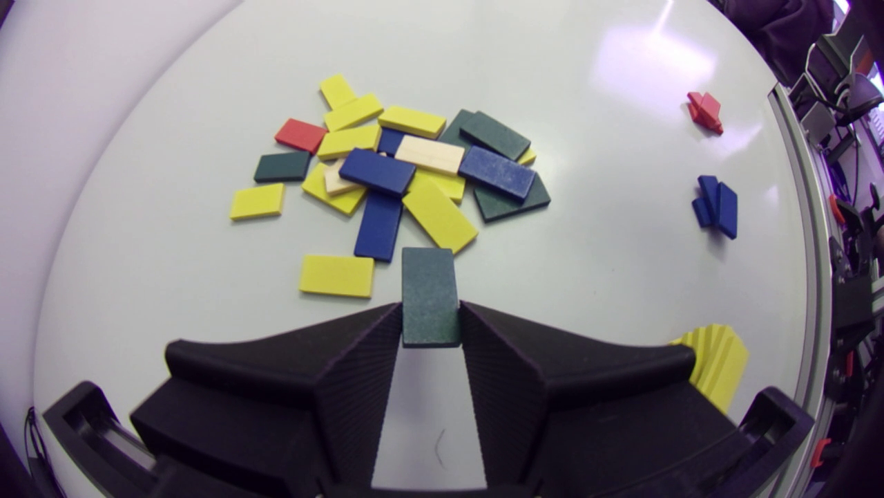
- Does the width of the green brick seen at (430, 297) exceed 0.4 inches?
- yes
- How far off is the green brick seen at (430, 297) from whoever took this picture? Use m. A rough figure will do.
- 0.13 metres
